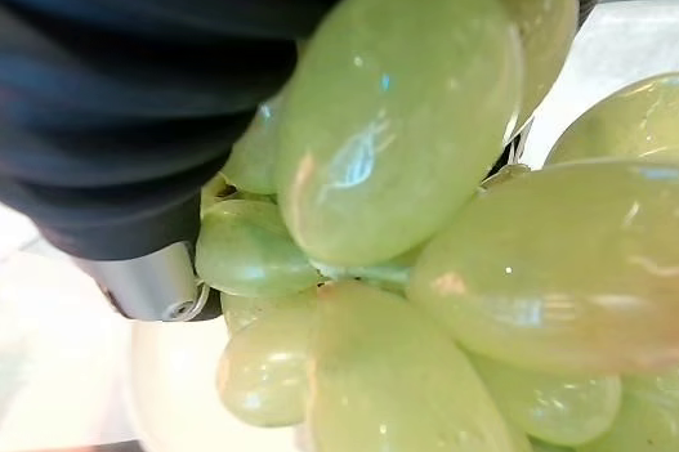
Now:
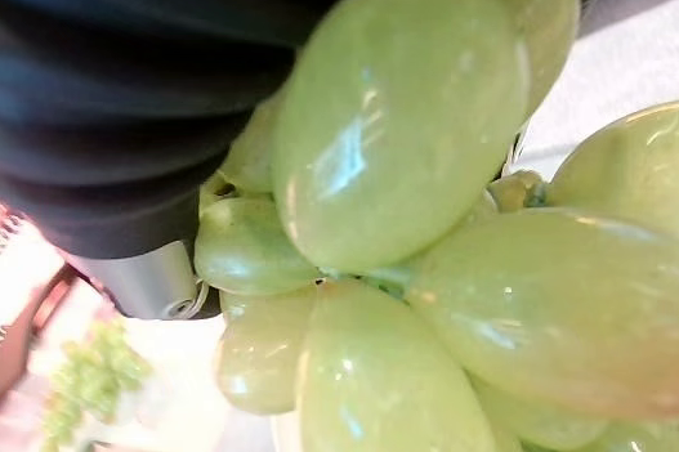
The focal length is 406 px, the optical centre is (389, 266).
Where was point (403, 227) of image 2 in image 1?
moved
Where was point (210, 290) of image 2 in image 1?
on the gripper
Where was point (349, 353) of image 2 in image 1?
moved
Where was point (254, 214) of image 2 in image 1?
moved
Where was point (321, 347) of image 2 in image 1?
moved
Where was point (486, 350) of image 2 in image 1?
moved
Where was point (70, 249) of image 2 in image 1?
on the gripper
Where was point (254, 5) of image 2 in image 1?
on the gripper
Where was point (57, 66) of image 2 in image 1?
on the gripper
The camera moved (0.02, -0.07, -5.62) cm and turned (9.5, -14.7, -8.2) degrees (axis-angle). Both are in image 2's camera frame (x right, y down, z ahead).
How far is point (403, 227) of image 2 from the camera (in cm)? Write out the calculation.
In image 1: it moved, so can't triangulate
Estimated depth ≈ 6.1 cm
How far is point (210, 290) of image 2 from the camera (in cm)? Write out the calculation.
In image 1: it moves with the camera, so can't triangulate
Estimated depth ≈ 9.0 cm
